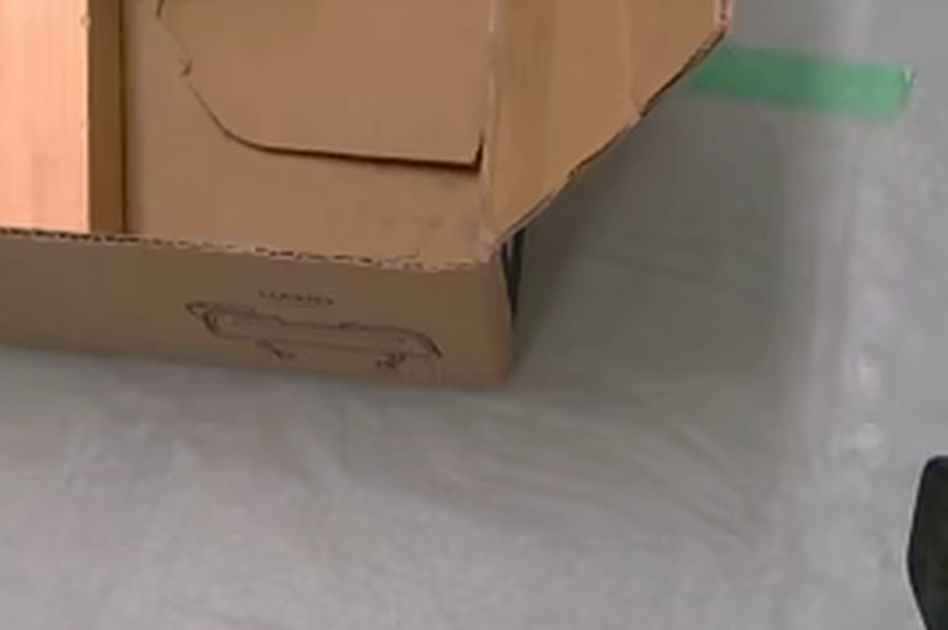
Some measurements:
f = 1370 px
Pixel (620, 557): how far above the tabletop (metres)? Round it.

0.00 m

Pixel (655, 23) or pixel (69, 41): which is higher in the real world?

pixel (655, 23)

